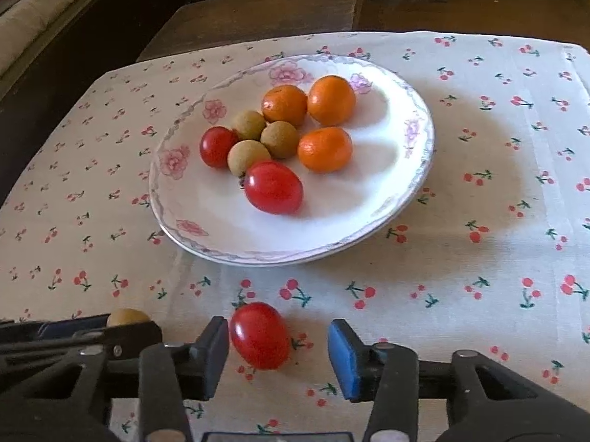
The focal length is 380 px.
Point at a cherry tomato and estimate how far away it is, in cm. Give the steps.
Position in the image: (259, 335)
Edge pixels: (245, 304), (274, 370)
Apparent span = √((274 − 245)² + (370 − 304)²) = 72 px
True span ≈ 3.5 cm
Distance from the camera = focal length × true span ÷ apparent span = 380 × 3.5 ÷ 72 = 18.5 cm
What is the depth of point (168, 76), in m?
0.371
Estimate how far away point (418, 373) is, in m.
0.083
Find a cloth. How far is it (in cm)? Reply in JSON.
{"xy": [503, 216], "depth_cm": 19.5}
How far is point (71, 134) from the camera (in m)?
0.365
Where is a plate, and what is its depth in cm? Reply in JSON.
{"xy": [218, 241], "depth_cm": 22.4}
